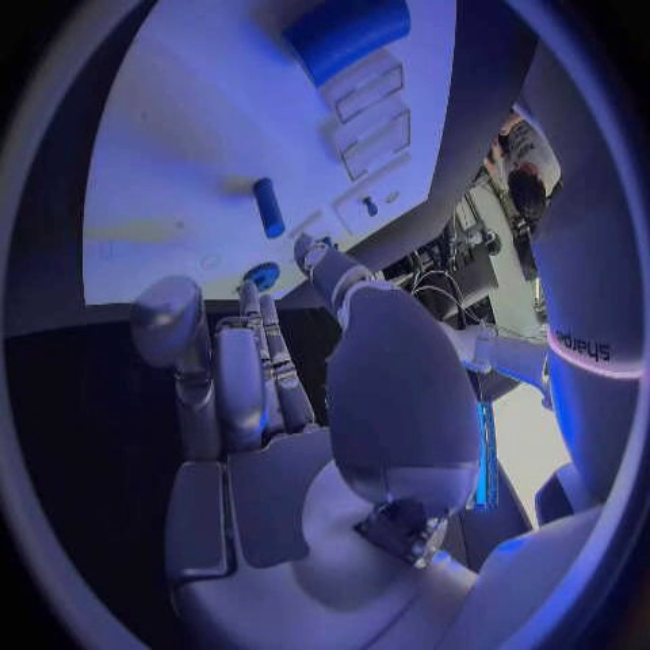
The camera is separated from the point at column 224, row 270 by 21.9cm.
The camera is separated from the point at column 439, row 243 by 70.6cm.
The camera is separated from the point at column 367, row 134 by 11.5cm.
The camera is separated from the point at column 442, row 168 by 21.6cm.
